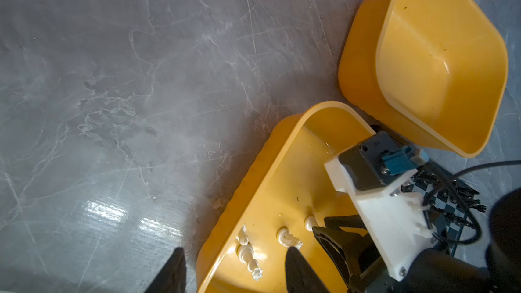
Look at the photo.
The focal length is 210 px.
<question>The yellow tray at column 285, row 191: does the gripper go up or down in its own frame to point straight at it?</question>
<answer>down</answer>
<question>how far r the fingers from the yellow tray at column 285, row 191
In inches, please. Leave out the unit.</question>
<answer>6.9</answer>
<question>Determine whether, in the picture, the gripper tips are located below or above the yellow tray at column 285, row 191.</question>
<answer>below</answer>
